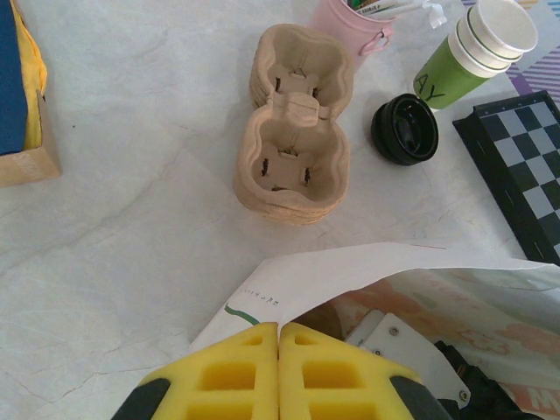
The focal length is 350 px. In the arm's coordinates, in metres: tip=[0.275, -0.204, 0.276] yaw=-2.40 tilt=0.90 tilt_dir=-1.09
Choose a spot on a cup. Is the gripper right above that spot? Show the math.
Cup: at (364, 35)
Going straight down, the gripper lands at: (189, 352)
Gap right in the image ≈ 0.154 m
Gap up in the image ≈ 0.334 m
Image right, in the arm's axes = (cos(yaw), sin(yaw)) = (cos(-2.40), sin(-2.40)) = (-0.737, -0.675)
Image up, in the arm's axes = (-sin(yaw), cos(yaw)) = (0.675, -0.737)
Move = gap right × image right + gap up × image up = 0.154 × (-0.737, -0.675) + 0.334 × (0.675, -0.737) = (0.112, -0.350) m
New position = tip + move = (0.275, -0.204) + (0.112, -0.350) = (0.387, -0.554) m
Distance to move = √(0.112² + (-0.350)²) = 0.367 m
Lined up (within 0.02 m)? 0.367 ≥ 0.02, so no
